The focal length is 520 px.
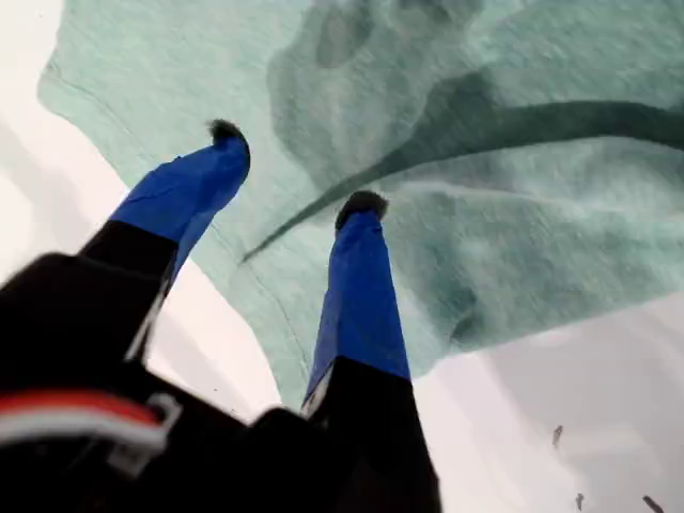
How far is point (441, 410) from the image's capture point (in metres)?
0.24

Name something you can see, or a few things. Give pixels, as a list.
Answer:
- mint fabric [513, 213]

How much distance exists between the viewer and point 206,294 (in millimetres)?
299

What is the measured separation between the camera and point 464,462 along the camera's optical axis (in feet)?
0.83

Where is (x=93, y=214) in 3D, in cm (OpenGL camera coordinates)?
(-14.9, 2.6, -32.1)

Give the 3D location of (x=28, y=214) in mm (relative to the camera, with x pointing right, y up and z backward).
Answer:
(-208, 28, -355)

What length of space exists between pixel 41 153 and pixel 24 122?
0.063ft

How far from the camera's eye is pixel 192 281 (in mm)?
300

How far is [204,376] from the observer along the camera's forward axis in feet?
1.10

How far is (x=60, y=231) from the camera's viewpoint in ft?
1.14

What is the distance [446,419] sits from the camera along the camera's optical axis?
0.25 m

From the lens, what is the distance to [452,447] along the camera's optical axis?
0.25 metres

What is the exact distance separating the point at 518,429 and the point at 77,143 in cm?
27.4
